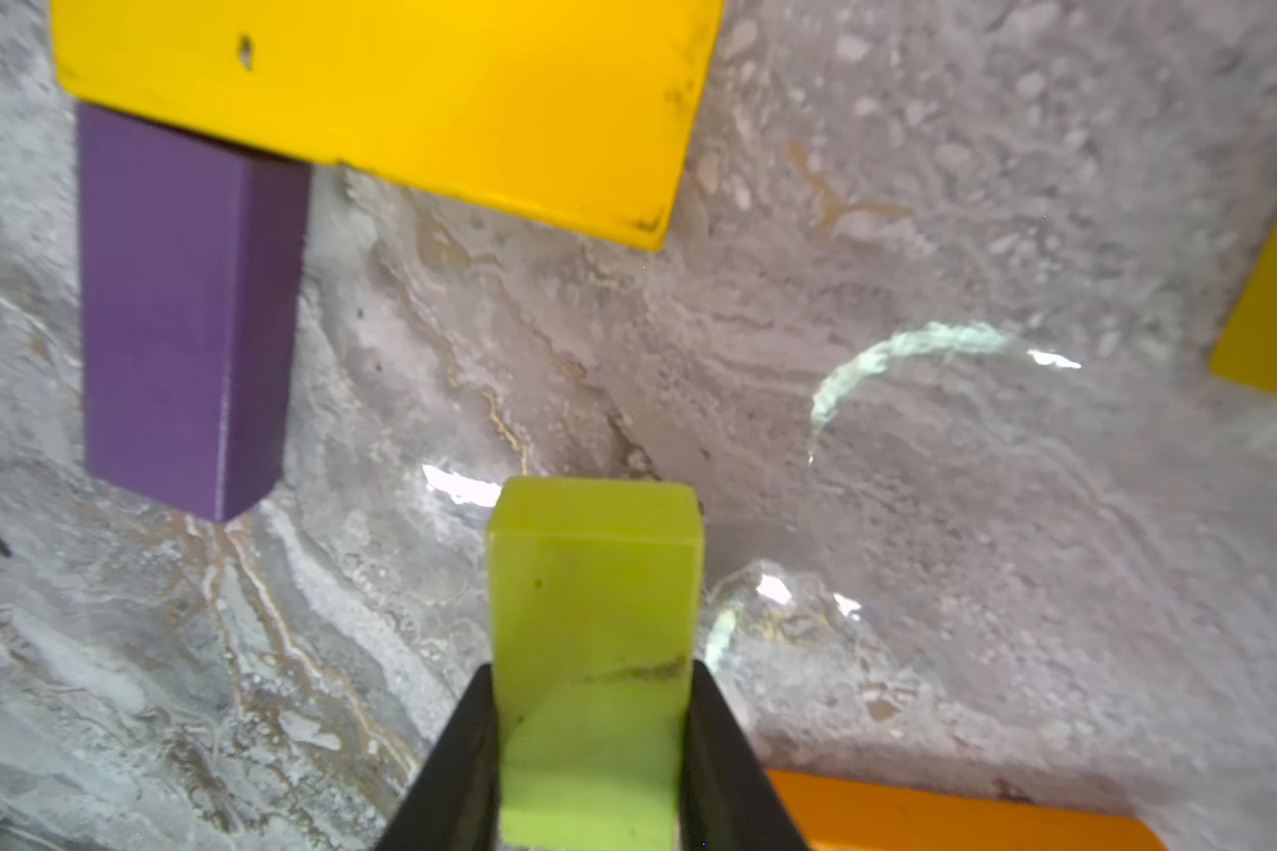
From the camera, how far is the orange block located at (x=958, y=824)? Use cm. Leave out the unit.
10.2

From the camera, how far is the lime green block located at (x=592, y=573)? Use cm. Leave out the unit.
7.3

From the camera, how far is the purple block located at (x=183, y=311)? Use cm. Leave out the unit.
8.4

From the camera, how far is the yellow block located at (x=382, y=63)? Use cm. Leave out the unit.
7.0

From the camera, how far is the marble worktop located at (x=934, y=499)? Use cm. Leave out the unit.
9.1

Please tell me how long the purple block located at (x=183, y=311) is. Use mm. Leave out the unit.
60

